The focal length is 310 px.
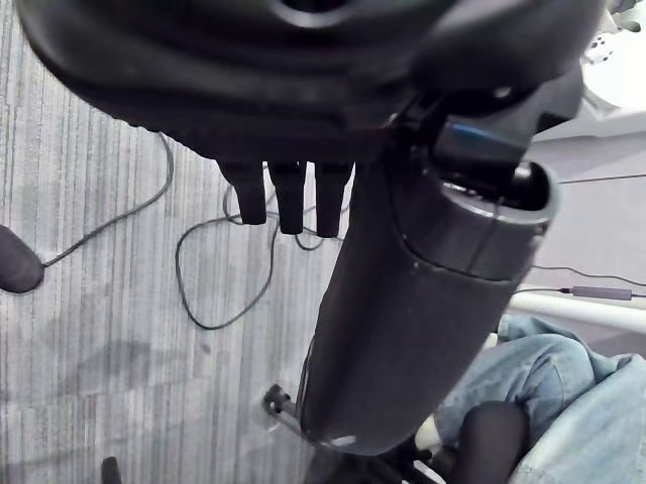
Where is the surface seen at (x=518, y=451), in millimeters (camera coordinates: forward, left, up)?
(516, -303, -333)

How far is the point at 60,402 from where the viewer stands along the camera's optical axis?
539 mm

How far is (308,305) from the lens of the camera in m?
0.862

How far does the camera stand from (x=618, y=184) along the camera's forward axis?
3.651ft

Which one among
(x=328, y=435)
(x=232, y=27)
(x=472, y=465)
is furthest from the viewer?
(x=472, y=465)

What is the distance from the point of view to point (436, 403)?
0.078m

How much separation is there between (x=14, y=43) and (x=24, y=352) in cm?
50.1

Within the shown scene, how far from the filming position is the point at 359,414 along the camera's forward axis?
78mm

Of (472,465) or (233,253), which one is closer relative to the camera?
(472,465)

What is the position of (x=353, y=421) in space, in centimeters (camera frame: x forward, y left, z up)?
(8.0, -0.4, -4.4)

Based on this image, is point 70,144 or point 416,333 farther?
point 70,144

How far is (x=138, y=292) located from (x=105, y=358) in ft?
0.432

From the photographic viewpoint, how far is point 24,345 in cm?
50.5

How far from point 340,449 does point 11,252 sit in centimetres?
64.1

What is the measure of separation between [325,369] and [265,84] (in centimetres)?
6.2

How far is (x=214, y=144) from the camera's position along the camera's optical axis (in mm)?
66

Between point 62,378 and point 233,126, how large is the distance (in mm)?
717

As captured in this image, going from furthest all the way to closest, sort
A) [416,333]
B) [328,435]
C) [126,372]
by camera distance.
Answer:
[126,372]
[328,435]
[416,333]

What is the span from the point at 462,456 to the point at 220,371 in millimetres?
530

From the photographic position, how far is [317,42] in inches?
1.68

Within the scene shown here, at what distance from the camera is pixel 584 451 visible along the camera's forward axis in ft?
1.667

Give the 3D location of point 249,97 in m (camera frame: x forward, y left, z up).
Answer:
(0.049, 0.014, 0.025)

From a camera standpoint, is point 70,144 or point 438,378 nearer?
point 438,378
